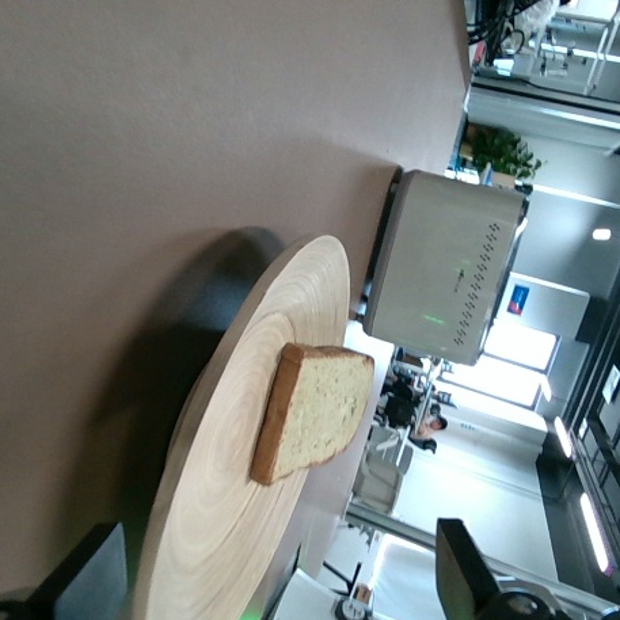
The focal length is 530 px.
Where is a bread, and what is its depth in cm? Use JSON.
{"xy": [322, 385], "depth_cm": 41.2}
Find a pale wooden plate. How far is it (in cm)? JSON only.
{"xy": [217, 522], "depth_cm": 35.2}
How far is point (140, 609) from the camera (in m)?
0.232
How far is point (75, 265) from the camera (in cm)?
19.1
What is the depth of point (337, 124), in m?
0.420
